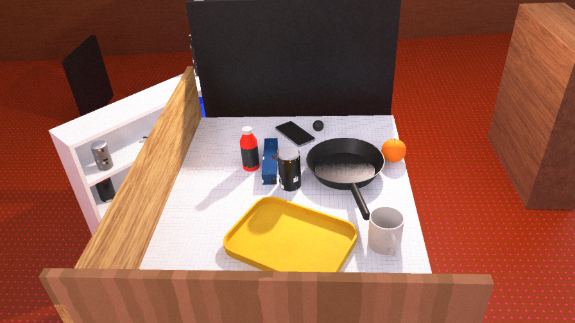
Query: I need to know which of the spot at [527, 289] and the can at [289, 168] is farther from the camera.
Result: The spot at [527, 289].
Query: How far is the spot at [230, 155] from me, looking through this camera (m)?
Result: 1.55 metres.
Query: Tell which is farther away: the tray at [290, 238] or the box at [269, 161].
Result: The box.
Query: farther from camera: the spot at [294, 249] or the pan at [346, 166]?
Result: The pan at [346, 166].
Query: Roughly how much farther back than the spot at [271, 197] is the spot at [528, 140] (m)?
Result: 1.20 metres.
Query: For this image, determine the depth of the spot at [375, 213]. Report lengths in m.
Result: 1.17 metres.
